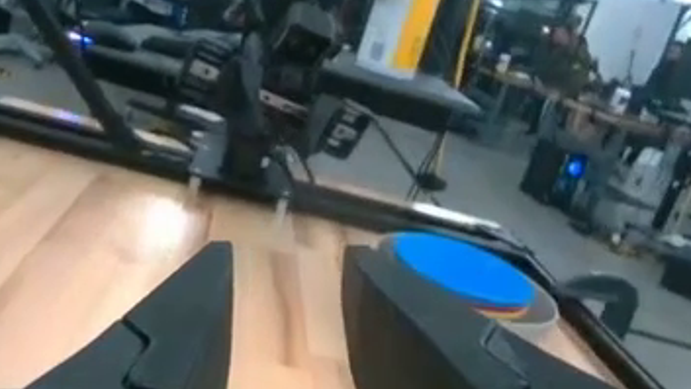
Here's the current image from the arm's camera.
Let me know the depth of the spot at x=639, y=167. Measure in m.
5.151

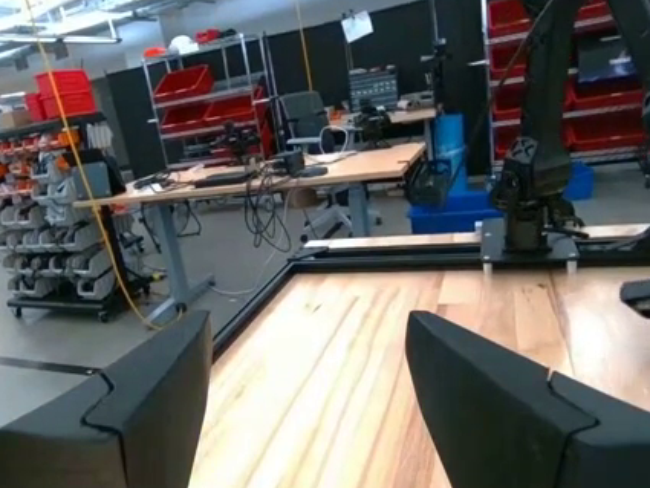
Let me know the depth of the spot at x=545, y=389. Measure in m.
0.072

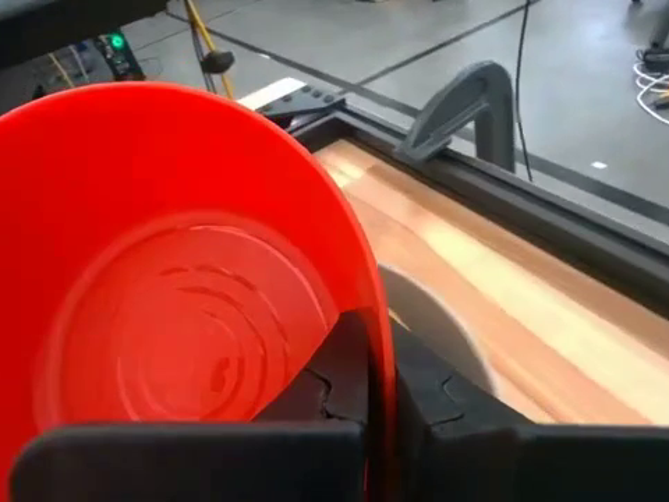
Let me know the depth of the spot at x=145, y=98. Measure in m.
0.120

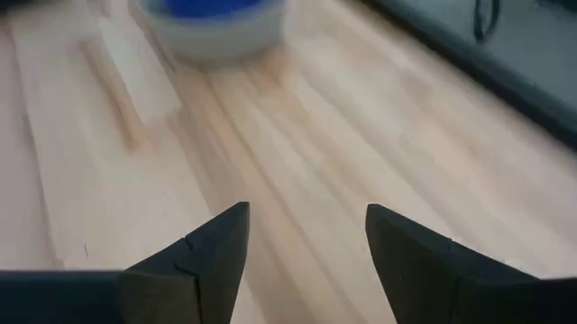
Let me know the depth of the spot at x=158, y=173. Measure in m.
0.247

